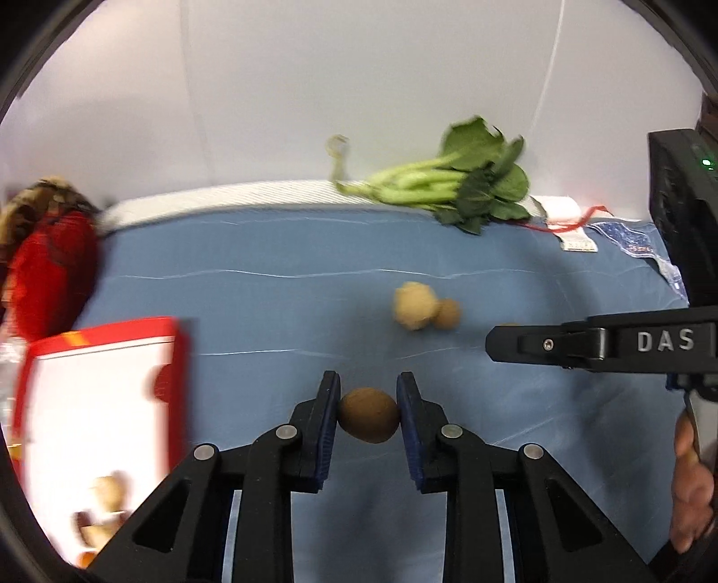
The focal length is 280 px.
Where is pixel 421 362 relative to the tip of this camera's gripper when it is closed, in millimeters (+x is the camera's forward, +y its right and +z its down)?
(52, 39, 3)

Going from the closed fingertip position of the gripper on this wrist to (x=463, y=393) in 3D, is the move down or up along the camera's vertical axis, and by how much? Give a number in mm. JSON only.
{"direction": "down", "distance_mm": 24}

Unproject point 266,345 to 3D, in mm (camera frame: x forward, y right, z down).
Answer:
(180, -68, 26)

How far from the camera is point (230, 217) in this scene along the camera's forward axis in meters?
0.247

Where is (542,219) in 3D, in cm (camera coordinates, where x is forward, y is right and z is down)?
(27.8, 21.9, -10.9)

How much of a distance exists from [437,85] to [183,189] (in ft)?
1.061

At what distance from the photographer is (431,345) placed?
0.623ft

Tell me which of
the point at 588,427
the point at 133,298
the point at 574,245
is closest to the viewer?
the point at 588,427

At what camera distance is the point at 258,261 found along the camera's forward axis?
21.8cm

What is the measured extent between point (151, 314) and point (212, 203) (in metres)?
0.140

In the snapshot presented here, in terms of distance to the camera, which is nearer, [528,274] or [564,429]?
[564,429]

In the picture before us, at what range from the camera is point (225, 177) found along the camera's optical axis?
275 millimetres

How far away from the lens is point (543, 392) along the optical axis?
16.7 centimetres

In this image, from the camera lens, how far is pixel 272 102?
8.26 inches

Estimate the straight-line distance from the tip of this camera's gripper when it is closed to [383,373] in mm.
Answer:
49

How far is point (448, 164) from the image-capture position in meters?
0.257

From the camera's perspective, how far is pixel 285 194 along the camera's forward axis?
0.269 metres

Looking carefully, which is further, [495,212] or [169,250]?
[495,212]

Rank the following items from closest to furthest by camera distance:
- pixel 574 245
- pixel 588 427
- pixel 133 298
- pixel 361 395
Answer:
pixel 361 395, pixel 588 427, pixel 133 298, pixel 574 245

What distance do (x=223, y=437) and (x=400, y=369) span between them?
0.125 m

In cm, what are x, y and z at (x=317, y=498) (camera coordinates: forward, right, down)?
(12.9, -2.7, 11.0)

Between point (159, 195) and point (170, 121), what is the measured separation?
0.107m

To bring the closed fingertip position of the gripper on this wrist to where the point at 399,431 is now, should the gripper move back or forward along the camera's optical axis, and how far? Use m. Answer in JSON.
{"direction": "forward", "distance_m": 0.026}

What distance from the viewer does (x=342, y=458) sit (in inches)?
5.71

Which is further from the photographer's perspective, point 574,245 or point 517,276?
point 574,245

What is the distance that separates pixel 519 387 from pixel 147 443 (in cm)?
26.4

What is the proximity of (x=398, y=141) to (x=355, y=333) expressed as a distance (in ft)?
0.697
